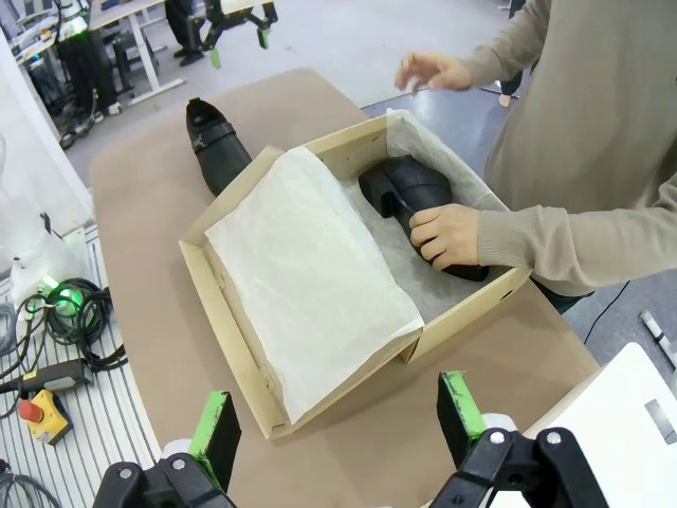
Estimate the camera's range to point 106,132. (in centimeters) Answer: Approximately 221.0 cm
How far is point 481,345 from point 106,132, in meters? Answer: Approximately 2.658 m
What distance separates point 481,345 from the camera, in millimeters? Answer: Approximately 468 mm
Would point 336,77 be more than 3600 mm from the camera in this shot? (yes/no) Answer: No
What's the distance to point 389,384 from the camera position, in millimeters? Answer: Approximately 466 mm
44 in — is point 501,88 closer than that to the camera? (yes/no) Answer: No
